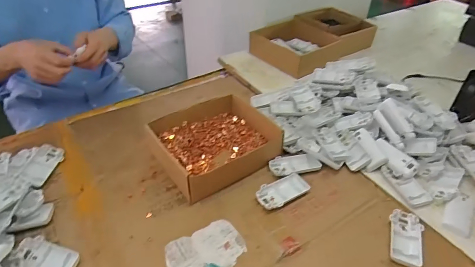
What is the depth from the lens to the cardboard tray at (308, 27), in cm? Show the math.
Edge pixels: (261, 60), (368, 21)
True size across the view: about 34.8 cm
Size in the image = sqrt((368 - 261)^2 + (60 - 21)^2) = 114 px
Focal length: about 330 px
Distance = focal length * true size / size in the image = 330 * 34.8 / 114 = 100.7 cm
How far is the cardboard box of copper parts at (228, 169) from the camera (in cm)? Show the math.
Edge pixels: (163, 169), (267, 117)
True size across the view: about 23.1 cm
Size in the image = sqrt((267 - 163)^2 + (169 - 117)^2) = 116 px
Distance = focal length * true size / size in the image = 330 * 23.1 / 116 = 65.7 cm
